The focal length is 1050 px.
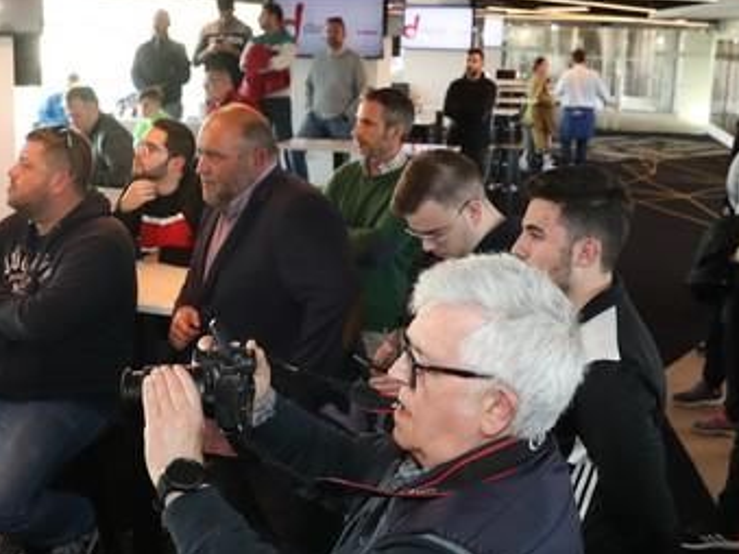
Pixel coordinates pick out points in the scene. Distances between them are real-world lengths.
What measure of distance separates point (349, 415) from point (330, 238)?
521 millimetres

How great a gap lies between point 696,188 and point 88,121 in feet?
33.1

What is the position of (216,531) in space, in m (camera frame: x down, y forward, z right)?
(0.35, 1.45, -0.21)

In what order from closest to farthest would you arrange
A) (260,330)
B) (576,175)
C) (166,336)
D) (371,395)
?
(371,395)
(576,175)
(260,330)
(166,336)

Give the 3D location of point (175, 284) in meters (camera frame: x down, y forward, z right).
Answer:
(0.03, 3.96, -0.74)

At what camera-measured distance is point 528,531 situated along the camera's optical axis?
4.54 feet

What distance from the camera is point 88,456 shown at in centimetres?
315

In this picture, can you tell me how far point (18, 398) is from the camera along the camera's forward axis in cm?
325

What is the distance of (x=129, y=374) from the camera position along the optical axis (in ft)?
6.11

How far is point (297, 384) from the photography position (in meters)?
2.83

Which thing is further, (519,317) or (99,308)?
(99,308)

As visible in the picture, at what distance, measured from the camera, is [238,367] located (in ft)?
6.05

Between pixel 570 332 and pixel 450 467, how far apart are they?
27cm

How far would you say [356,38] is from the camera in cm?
1008

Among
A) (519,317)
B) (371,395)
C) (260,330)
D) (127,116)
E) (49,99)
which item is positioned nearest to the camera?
(519,317)

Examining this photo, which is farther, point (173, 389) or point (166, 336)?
point (166, 336)

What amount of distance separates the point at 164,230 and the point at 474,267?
303cm

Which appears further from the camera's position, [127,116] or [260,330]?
[127,116]

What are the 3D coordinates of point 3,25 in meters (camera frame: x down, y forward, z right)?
(-1.11, 4.52, -1.61)

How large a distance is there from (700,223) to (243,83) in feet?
17.7

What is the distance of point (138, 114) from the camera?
7.65 meters

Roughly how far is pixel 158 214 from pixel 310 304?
1.66m

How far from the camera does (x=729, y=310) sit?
5.37 m
